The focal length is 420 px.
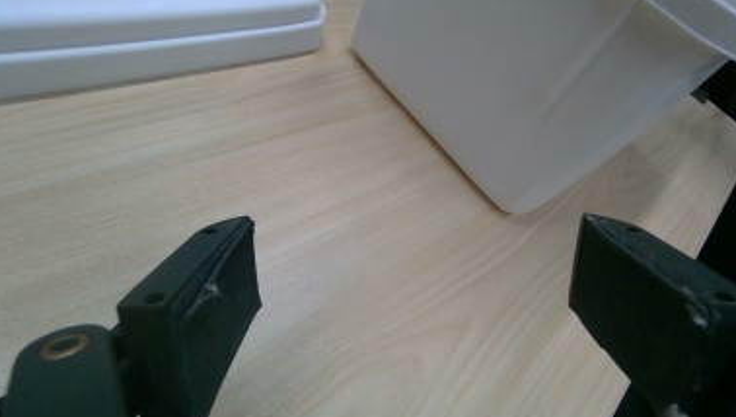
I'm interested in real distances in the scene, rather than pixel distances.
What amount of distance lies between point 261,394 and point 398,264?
0.089 m

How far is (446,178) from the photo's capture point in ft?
0.865

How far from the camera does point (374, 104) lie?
28.3 centimetres

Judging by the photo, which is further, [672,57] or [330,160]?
[330,160]

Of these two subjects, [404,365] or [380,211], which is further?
[380,211]

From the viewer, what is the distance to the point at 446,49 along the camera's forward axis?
0.240m

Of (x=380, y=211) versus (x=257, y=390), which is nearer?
(x=257, y=390)

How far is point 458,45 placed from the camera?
0.234 meters

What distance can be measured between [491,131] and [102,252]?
0.653ft

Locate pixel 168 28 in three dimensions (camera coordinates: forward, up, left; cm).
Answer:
(22.2, 9.4, 10.4)

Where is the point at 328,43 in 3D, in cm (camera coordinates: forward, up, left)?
(30.7, 11.9, 2.9)

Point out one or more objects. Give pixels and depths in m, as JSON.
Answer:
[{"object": "tub wall", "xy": [534, 86], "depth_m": 0.211}]

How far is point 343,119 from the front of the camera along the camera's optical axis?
0.263 metres

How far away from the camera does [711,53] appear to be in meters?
0.165

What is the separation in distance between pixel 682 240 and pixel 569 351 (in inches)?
6.93

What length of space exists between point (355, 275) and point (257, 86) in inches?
5.20

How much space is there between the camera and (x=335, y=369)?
0.563 ft

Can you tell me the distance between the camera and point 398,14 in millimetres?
257
